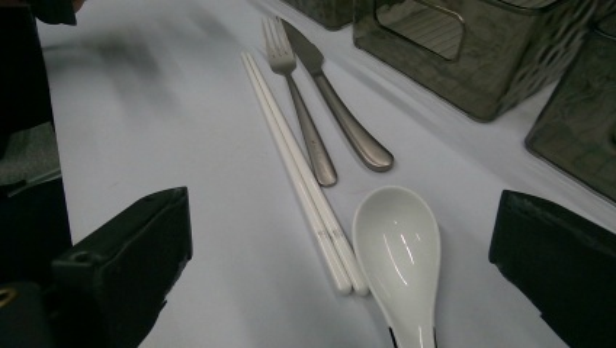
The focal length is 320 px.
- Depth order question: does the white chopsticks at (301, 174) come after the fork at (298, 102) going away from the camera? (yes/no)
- no
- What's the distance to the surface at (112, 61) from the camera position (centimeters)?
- I'd say 33.0 cm.
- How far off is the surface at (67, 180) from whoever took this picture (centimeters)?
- That's 22.7 cm.
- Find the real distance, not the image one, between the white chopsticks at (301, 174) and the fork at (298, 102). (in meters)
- Around 0.072 m, point to point.
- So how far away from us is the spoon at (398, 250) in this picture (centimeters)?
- It's 16.3 cm away.
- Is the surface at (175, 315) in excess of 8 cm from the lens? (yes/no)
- yes
